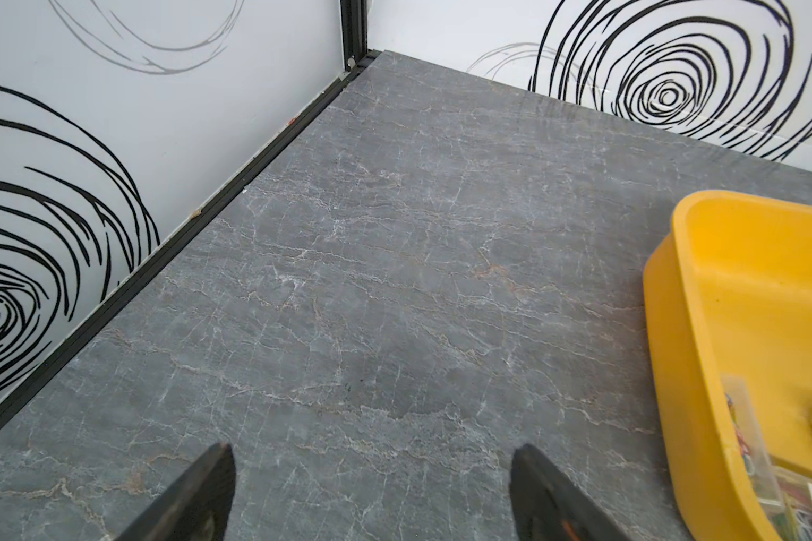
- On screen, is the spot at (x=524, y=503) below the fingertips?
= yes
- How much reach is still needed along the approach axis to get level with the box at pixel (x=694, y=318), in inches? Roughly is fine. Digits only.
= 4
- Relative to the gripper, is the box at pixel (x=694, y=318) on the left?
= no
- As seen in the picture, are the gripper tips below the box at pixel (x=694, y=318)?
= yes
